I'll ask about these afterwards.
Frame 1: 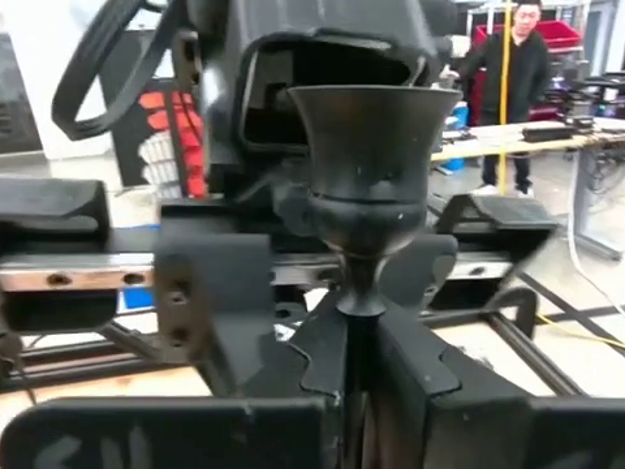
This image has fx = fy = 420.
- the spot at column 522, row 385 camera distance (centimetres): 53
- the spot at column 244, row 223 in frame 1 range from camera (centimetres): 14
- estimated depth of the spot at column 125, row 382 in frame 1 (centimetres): 59
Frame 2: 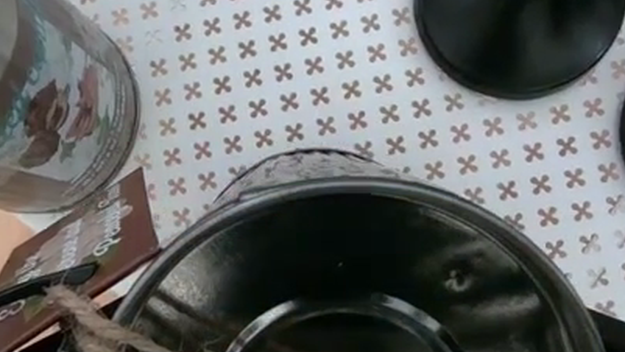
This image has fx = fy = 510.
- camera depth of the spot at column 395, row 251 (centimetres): 7
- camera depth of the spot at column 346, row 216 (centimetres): 7
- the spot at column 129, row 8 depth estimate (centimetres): 19
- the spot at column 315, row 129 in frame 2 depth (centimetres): 18
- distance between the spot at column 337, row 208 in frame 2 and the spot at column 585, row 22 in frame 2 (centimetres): 14
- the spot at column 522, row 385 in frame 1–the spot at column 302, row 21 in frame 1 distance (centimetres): 56
